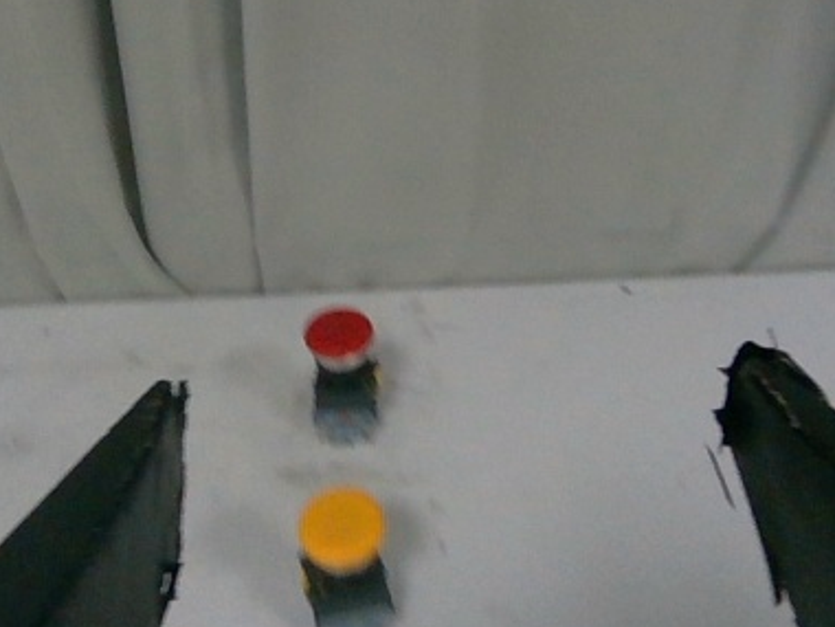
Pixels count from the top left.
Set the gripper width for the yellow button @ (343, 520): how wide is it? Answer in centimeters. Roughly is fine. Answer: 4 centimeters.
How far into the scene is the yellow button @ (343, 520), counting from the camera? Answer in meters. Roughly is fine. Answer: 0.37 meters.
